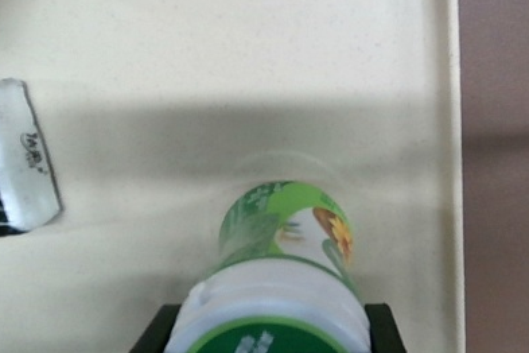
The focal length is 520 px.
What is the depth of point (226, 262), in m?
0.145
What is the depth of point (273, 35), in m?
0.187
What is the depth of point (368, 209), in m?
0.200
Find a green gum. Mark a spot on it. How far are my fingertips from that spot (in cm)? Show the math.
Where the fingertips would meet: at (279, 324), depth ≈ 15.5 cm
Green gum: at (280, 325), depth ≈ 12.0 cm
Ahead = object depth − fingertip depth = 12.0 − 15.5 = -3.5 cm
Right of the fingertips ≈ 0.3 cm
Down from the fingertips ≈ -1.2 cm
Distance = √(ahead² + right² + down²) = √((-3.5)² + 0.3² + (-1.2)²) = 3.7 cm
